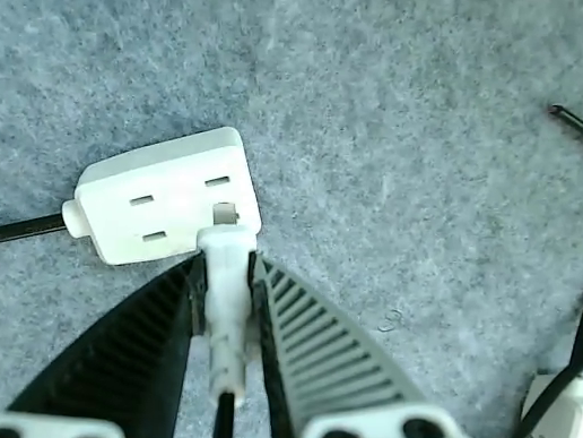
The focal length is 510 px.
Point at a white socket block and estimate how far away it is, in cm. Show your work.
Location: (144, 202)
Endpoints: (66, 224), (250, 178)
Size in pixels = √((250 - 66)² + (224 - 178)²) = 190 px
True size ≈ 5.7 cm
Distance from the camera = focal length · true size / size in pixels = 510 · 5.7 / 190 = 15.3 cm
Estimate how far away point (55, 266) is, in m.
0.167
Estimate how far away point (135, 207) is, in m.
0.146
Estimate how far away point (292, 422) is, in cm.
7.9
